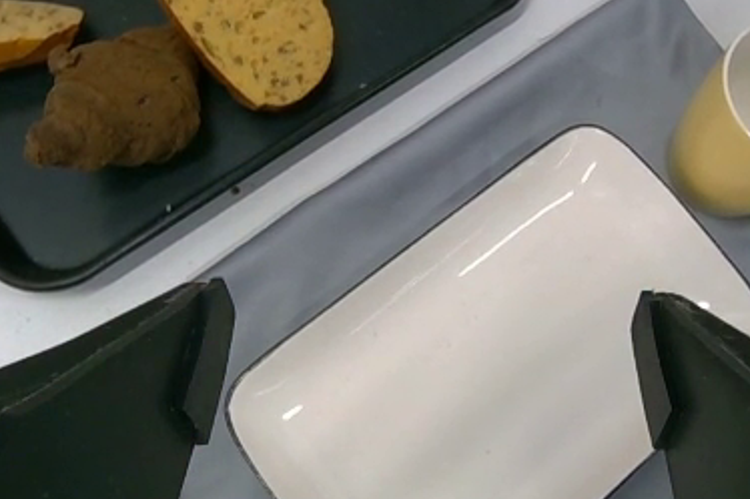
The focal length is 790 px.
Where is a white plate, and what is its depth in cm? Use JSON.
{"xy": [500, 335], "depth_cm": 40.1}
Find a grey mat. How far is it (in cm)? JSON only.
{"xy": [660, 33], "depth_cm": 47.8}
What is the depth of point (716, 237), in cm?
44.3
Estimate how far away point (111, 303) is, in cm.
39.6
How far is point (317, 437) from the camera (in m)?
0.370
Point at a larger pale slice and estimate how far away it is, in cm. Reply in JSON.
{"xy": [241, 3], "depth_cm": 41.4}
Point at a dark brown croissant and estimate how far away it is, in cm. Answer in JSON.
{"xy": [121, 97], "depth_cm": 37.2}
